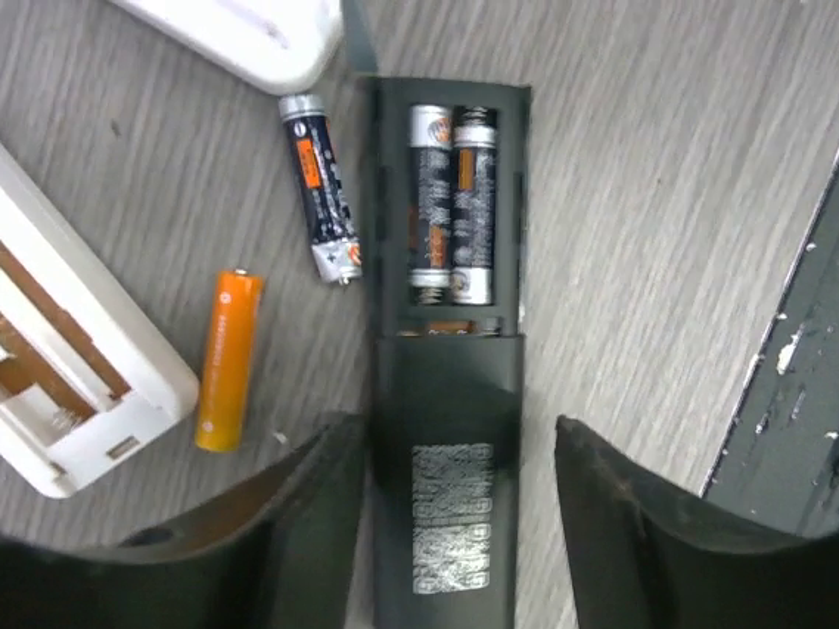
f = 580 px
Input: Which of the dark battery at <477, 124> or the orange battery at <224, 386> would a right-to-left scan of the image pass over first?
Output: the dark battery
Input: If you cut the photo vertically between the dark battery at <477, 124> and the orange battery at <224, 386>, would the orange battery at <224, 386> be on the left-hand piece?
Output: yes
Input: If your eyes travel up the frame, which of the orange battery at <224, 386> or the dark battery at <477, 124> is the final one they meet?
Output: the dark battery
